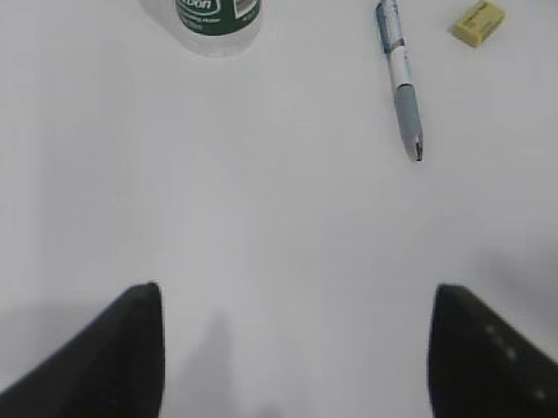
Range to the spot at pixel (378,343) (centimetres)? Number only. 33.3
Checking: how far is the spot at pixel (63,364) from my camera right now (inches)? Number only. 3.5
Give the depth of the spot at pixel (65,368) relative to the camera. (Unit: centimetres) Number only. 8.9
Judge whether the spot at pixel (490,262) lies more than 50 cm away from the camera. no
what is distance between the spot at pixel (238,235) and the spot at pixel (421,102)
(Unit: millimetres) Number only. 148
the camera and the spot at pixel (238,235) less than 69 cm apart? yes
